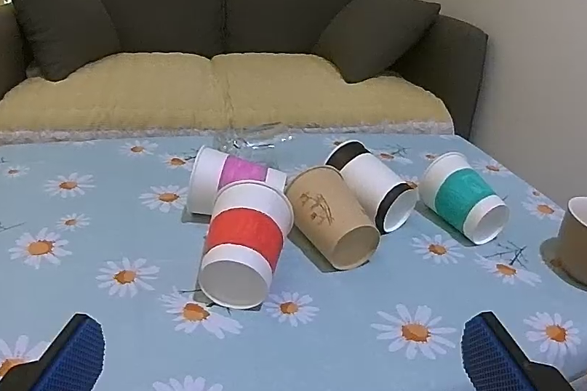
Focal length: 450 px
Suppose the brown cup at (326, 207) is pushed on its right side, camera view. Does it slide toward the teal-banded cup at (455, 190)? No.
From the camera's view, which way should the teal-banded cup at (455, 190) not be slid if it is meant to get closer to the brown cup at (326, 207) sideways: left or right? Right.
